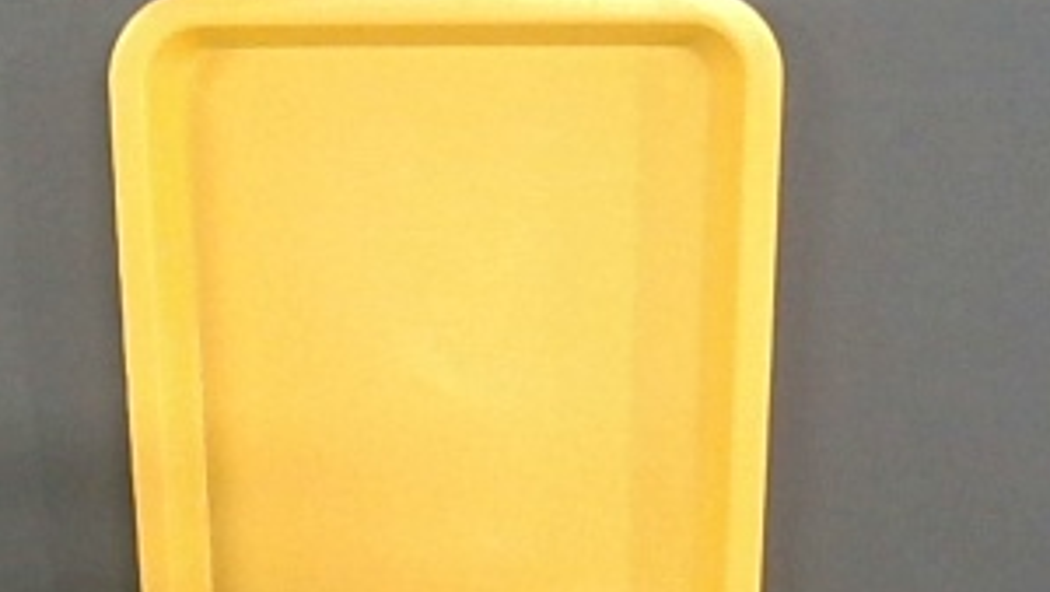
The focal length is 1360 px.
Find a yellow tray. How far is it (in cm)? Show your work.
Location: (449, 232)
Endpoints: (131, 374), (768, 374)
Span in pixels = 768 - 131 = 637 px
Real span ≈ 26.3 cm
Distance = focal length × real span / span in pixels = 1360 × 26.3 / 637 = 56.2 cm
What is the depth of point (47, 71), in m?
0.564
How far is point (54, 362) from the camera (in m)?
0.591
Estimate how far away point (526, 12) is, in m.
0.532
